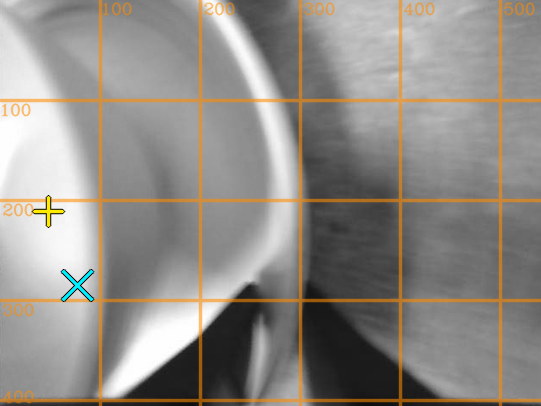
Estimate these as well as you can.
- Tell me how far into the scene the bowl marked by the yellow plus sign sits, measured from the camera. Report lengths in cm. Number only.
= 15.3
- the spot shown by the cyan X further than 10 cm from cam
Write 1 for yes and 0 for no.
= 1
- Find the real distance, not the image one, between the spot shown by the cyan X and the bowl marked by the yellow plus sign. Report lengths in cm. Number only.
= 3.1
